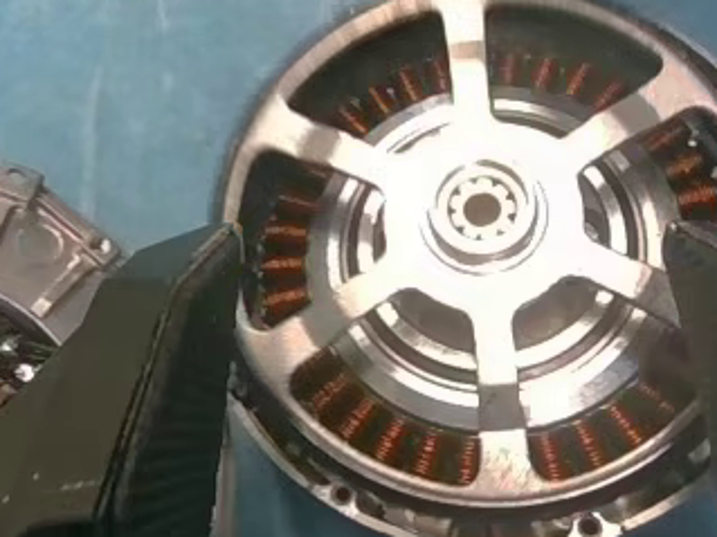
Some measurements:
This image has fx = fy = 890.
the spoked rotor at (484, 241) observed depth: 14 cm.
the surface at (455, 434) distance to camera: 13 cm.
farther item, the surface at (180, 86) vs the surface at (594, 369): The surface at (180, 86).
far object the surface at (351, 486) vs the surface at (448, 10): The surface at (448, 10).
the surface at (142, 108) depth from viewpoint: 20 cm.
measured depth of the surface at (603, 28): 14 cm.
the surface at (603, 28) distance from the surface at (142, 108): 10 cm.
